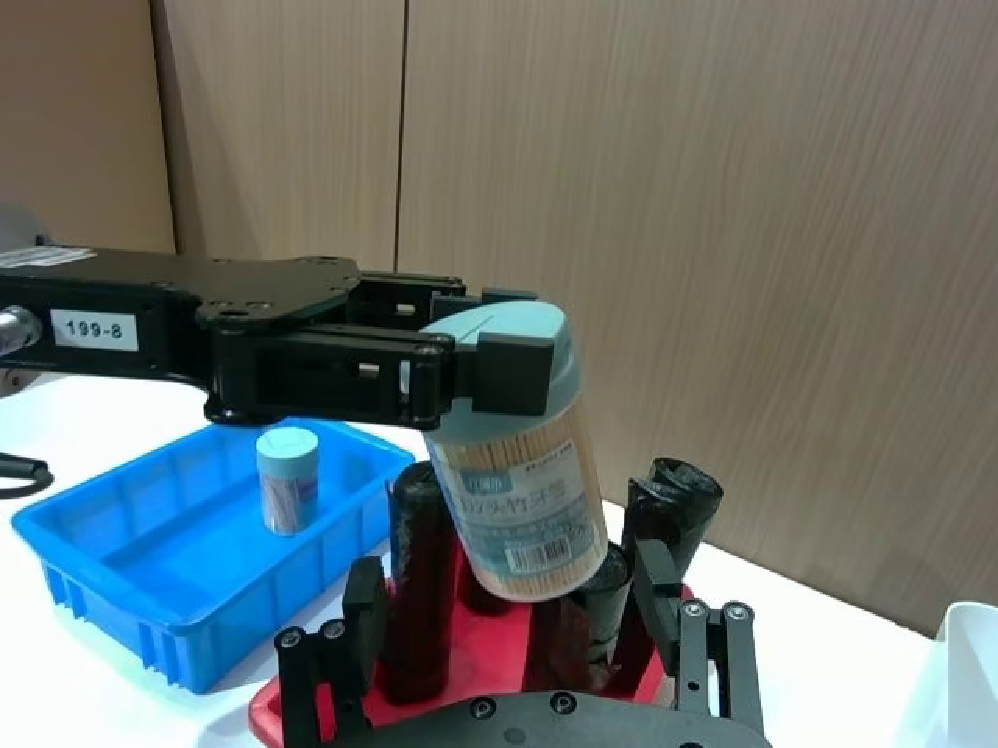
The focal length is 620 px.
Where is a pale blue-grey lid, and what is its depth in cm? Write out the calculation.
Location: (286, 448)
Edges: (258, 453), (317, 453)
Size in the image = 317 - 258 = 59 px
Real size ~ 4.6 cm
Depth = focal length * real size / size in the image = 620 * 4.6 / 59 = 48.3 cm
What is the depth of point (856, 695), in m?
0.448
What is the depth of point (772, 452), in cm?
53.4
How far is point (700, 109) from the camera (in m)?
0.482
